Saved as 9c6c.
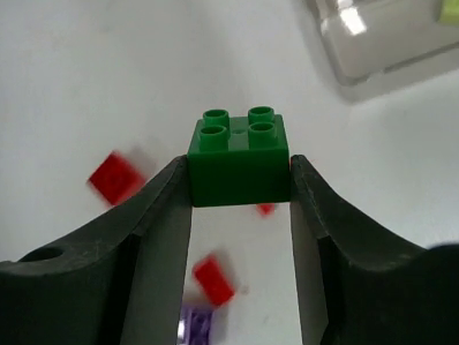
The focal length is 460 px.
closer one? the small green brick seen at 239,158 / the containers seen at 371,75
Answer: small green brick
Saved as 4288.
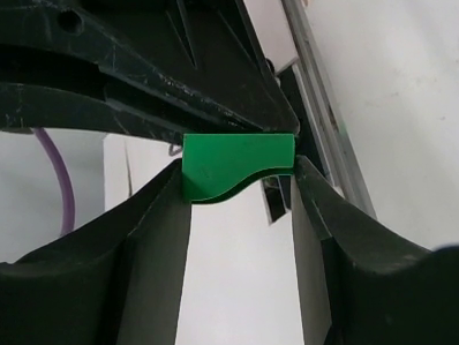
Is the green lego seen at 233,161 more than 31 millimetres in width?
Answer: No.
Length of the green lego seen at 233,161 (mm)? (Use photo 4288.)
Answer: 32
